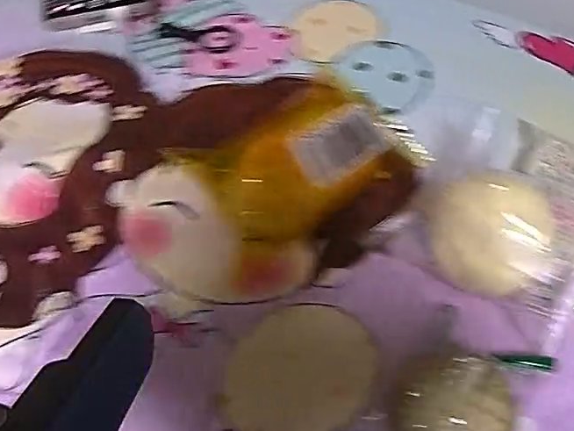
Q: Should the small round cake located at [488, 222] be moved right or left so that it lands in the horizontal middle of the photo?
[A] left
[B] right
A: A
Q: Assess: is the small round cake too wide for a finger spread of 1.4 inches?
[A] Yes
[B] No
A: A
